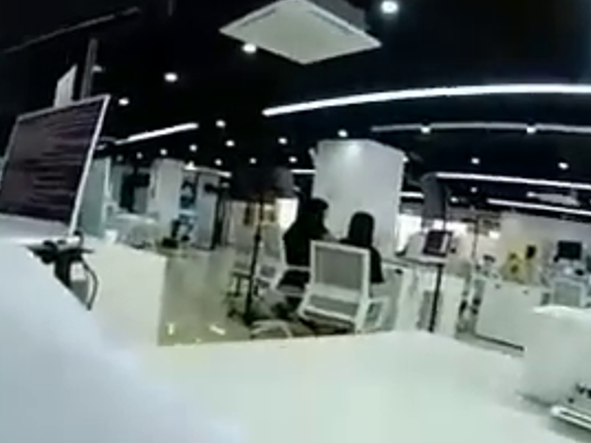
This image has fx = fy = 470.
Between the surface at column 342, row 47 and the surface at column 210, row 190, the greater distance from the camera belongs to the surface at column 210, row 190.
Of the surface at column 232, row 9 and the surface at column 16, row 269, the camera is farther from the surface at column 232, row 9.
The range from the camera to the surface at column 404, row 23 is 3.6 m.
Straight-line distance, the surface at column 334, row 305 to the surface at column 210, row 190: 2.5 m.
The camera is separated from the surface at column 294, row 5 by 3.0 m.
The distance between the lens and the surface at column 334, row 305 is 3.2 m.
As the crow flies, the surface at column 342, row 47 to the surface at column 294, row 5 is 0.7 m.
Taking depth into account, the surface at column 404, row 23 and the surface at column 16, row 269 are 3.9 m apart.
